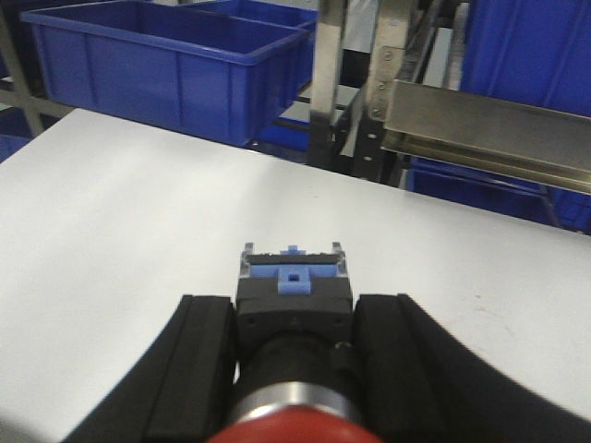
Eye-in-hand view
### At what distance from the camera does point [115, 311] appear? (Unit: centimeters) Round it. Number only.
52

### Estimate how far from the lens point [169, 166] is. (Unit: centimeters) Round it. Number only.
72

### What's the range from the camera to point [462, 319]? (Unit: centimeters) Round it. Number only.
54

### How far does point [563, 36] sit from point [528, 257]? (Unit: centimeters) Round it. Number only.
28

